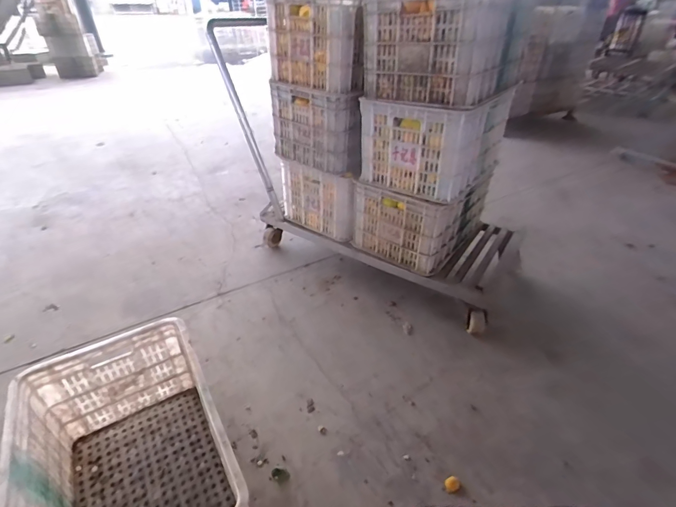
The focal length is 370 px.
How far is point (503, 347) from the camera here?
122.9 cm

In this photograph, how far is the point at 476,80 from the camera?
969 millimetres

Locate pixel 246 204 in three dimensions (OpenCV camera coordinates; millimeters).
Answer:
(-510, -276, 2056)

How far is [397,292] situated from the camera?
140.7 cm

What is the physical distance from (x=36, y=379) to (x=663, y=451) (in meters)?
1.59

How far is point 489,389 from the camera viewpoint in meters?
1.11

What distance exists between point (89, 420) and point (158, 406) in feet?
0.53

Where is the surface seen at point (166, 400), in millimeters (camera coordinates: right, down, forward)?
(-491, 421, 1053)

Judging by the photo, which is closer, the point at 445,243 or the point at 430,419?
the point at 430,419

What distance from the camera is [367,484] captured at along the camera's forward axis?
871 mm

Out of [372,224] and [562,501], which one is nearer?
[562,501]

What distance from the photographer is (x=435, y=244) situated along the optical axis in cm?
125.2

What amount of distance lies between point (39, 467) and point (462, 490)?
915 mm

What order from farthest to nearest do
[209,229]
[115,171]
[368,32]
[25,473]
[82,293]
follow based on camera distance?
[115,171] > [209,229] > [82,293] > [368,32] > [25,473]

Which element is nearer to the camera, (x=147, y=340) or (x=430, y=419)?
(x=147, y=340)

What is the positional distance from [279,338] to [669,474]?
114.6 cm

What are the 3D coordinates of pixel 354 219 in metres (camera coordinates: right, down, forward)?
(0.063, -0.130, 1.385)

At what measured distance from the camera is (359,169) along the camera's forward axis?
50.86 inches

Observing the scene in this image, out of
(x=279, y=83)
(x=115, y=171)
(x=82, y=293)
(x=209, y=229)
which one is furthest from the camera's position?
(x=115, y=171)

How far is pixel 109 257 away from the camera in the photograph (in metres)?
1.70

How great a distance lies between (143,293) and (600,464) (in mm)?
1619

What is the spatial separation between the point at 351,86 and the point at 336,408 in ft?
3.22

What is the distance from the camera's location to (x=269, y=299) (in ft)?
4.66
